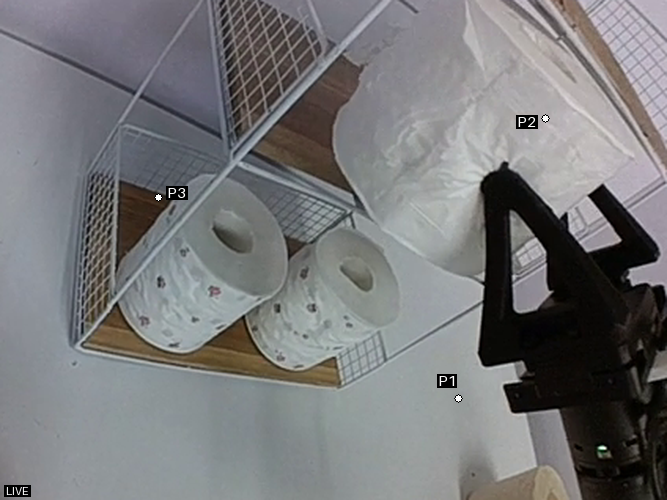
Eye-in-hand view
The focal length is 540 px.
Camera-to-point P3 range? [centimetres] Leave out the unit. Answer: 53.5
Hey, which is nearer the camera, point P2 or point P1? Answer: point P2
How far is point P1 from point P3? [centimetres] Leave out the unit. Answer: 50.5
